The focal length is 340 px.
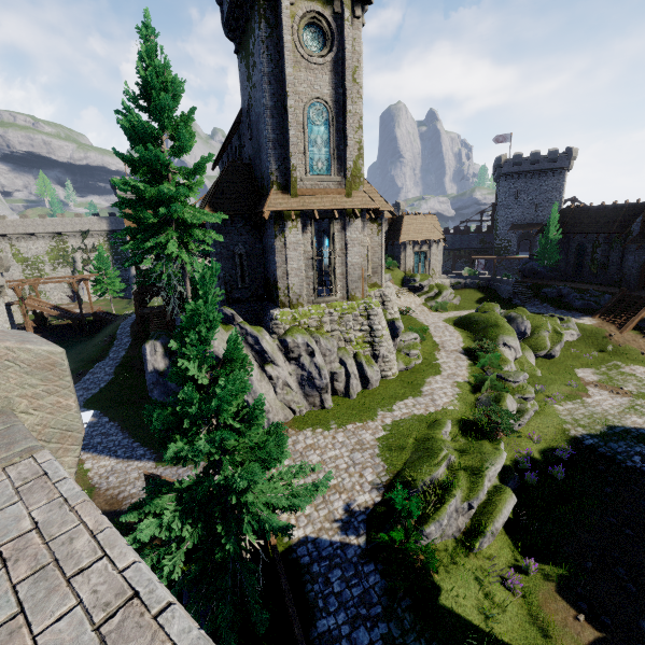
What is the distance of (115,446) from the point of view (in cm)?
2182

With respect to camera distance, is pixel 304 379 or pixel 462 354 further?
pixel 462 354

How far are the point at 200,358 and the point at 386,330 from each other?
15574 millimetres

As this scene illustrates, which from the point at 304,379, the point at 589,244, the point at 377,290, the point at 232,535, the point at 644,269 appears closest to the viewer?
the point at 232,535

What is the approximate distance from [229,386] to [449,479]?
32.9 ft

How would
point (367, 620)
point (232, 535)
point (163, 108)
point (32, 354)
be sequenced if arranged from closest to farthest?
point (32, 354)
point (232, 535)
point (367, 620)
point (163, 108)

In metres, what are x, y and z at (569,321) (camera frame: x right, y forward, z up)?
(23.57, 33.25, 0.11)

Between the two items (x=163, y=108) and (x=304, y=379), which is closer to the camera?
(x=163, y=108)

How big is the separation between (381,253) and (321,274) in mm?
5924

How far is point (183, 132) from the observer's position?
48.0 ft

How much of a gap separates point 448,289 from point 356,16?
27969mm

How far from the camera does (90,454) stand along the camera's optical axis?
21078 millimetres

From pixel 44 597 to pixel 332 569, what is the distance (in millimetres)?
12123

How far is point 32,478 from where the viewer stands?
2.64m

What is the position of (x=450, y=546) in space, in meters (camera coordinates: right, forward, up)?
(4.48, 12.23, -7.84)

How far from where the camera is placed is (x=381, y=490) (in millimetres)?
13756

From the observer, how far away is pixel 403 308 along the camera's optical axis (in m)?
36.5

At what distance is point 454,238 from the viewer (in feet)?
222

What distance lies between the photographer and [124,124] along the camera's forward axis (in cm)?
1409

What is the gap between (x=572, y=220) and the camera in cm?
4470

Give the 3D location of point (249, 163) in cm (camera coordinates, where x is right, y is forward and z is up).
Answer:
(-475, 2212, 1032)

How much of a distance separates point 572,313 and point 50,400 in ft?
144

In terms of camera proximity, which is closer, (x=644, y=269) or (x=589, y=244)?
(x=644, y=269)
